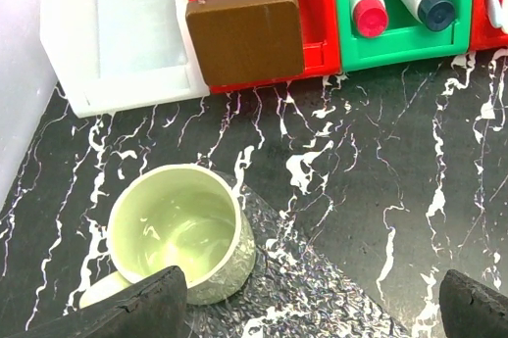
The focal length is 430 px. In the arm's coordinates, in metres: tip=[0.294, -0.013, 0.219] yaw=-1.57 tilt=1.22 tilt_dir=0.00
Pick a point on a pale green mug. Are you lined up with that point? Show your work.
Pale green mug: pixel (177, 224)
Going straight down, the gripper lands at: (315, 334)
Error right in the image ~ -0.112 m
Error up in the image ~ 0.084 m
Image right, in the arm's axes = (cos(yaw), sin(yaw)) = (cos(-1.57), sin(-1.57)) = (0.001, -1.000)
Image up, in the arm's axes = (-sin(yaw), cos(yaw)) = (1.000, 0.001)
Move = error right * image right + error up * image up = -0.112 * (0.001, -1.000) + 0.084 * (1.000, 0.001) = (0.084, 0.112) m
New position = tip + move = (0.294, -0.013) + (0.084, 0.112) = (0.378, 0.099) m
Distance to move = sqrt(0.084**2 + 0.112**2) = 0.140 m
Lined up (within 0.02 m)? 0.140 >= 0.02, so no
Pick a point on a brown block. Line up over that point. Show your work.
Brown block: pixel (244, 25)
Going straight down, the gripper lands at: (315, 334)
Error right in the image ~ -0.049 m
Error up in the image ~ 0.198 m
Image right, in the arm's axes = (cos(yaw), sin(yaw)) = (cos(-1.57), sin(-1.57)) = (0.001, -1.000)
Image up, in the arm's axes = (-sin(yaw), cos(yaw)) = (1.000, 0.001)
Move = error right * image right + error up * image up = -0.049 * (0.001, -1.000) + 0.198 * (1.000, 0.001) = (0.198, 0.049) m
New position = tip + move = (0.294, -0.013) + (0.198, 0.049) = (0.492, 0.036) m
Distance to move = sqrt(0.198**2 + 0.049**2) = 0.204 m
Lined up before the move (within 0.02 m)? 0.204 >= 0.02, so no
